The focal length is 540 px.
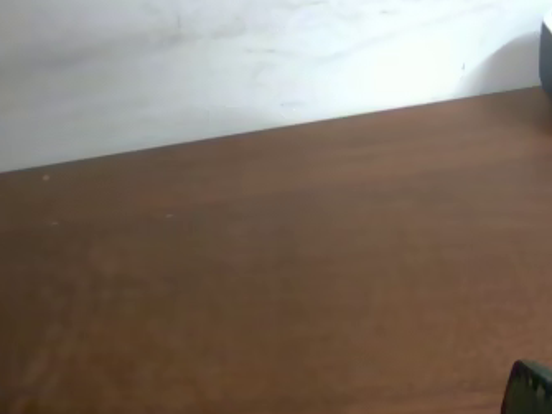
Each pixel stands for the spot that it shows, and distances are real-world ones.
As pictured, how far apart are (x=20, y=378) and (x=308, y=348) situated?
0.194 metres

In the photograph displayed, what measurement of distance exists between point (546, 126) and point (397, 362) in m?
0.323

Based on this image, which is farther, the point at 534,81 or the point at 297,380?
the point at 534,81

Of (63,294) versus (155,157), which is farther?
(155,157)

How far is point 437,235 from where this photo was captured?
404mm

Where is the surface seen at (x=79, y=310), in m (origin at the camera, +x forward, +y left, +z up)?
(0.401, 0.150, -0.079)

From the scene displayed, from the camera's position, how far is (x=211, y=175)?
55.5 centimetres

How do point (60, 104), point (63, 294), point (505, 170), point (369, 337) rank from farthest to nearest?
point (60, 104), point (505, 170), point (63, 294), point (369, 337)

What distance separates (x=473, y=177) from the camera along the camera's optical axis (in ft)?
1.525

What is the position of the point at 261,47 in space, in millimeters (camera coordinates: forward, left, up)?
(587, 17, 175)

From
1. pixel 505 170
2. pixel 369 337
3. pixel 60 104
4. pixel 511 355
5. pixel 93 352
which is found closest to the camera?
pixel 511 355

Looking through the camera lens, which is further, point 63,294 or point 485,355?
point 63,294

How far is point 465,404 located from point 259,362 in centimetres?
11.8

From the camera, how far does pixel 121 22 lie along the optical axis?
0.580m

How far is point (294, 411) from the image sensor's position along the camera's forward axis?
0.293m

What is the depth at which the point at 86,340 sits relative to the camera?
1.212 ft

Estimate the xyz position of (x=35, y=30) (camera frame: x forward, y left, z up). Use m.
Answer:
(0.588, 0.273, 0.200)

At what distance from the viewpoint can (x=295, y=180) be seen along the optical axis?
0.515m

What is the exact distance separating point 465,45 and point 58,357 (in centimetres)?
49.3

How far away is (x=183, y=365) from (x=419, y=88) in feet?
1.363

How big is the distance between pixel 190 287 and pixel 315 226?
0.375 feet

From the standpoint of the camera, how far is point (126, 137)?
2.137 feet

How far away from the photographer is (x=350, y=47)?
0.582m
